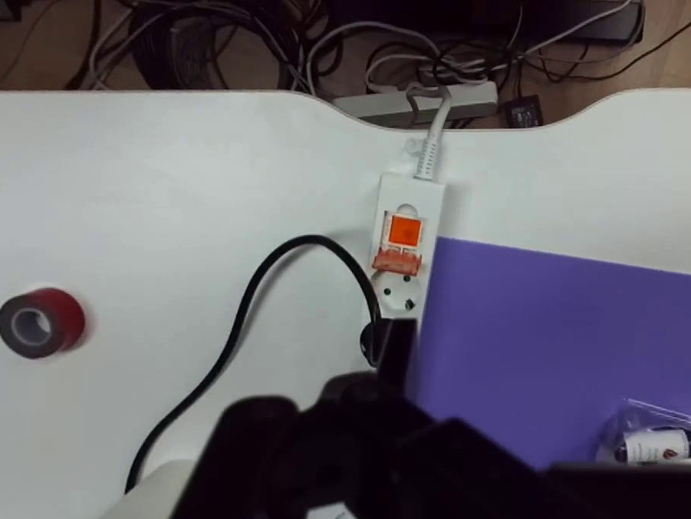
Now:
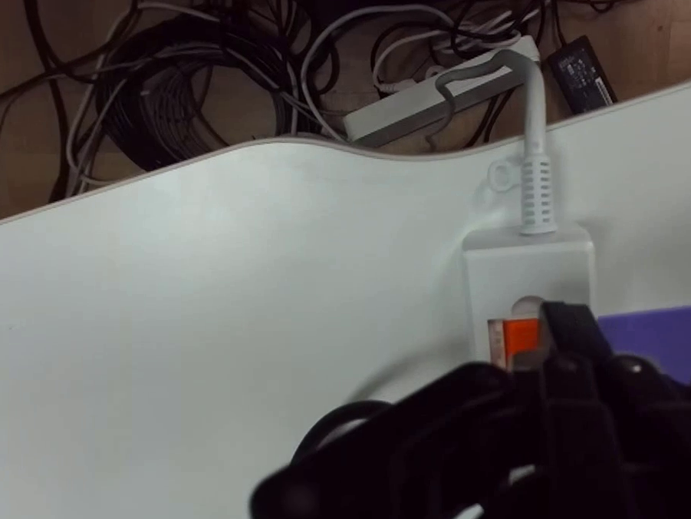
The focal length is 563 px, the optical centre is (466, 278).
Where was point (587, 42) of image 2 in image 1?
[537, 101]
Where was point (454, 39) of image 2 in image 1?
[436, 67]
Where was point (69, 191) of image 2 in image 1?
[83, 87]
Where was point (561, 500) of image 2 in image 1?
on the gripper
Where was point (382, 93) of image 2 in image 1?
[369, 90]
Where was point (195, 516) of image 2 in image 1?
[187, 292]
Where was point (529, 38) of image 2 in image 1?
[493, 83]
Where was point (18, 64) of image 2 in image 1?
out of view
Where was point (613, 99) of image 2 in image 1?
hidden
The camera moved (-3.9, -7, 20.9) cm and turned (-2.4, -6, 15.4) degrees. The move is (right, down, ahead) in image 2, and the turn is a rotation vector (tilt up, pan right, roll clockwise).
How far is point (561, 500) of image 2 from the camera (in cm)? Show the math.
Same point in image 1: it moves with the camera, so can't triangulate
Depth ~ 7.7 cm
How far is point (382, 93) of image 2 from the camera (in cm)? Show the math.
Same point in image 1: (369, 90)
Lens distortion: small
Without the rotation = (369, 90) rotated by (2.4, 6, -15.4) degrees = (378, 92)
Shift in x = 378 - 382 = -4 px, too small to triangulate
Depth ~ 90.4 cm
